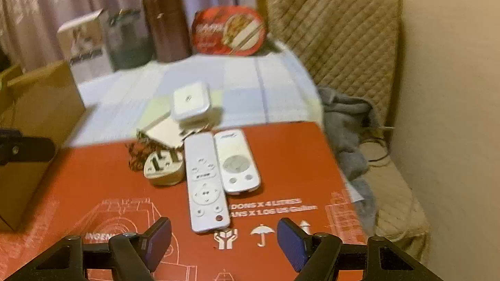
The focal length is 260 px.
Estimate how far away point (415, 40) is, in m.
0.575
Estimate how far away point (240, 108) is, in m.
0.427
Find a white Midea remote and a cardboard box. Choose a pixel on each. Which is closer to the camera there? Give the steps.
White Midea remote: pixel (206, 195), depth: about 27.8 cm
Cardboard box: pixel (83, 47), depth: about 59.2 cm
Compare the depths: 27.8 < 59.2
Closer: white Midea remote
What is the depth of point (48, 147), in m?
0.167
